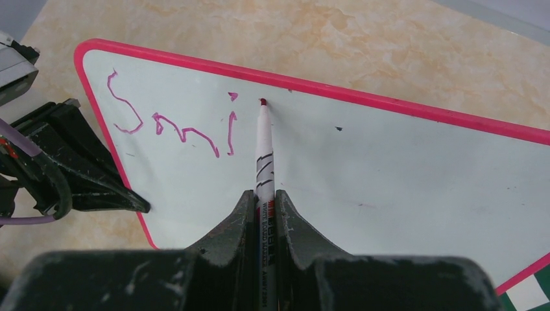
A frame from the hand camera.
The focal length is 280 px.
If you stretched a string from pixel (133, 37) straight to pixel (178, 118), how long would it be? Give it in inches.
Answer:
12.8 in
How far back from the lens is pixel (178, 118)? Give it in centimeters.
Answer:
20.6 cm
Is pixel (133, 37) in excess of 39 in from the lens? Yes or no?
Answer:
no
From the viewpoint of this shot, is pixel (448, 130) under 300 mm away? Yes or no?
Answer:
yes
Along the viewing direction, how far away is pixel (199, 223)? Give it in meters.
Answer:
0.286 m
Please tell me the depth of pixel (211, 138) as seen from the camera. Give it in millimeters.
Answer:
210 mm
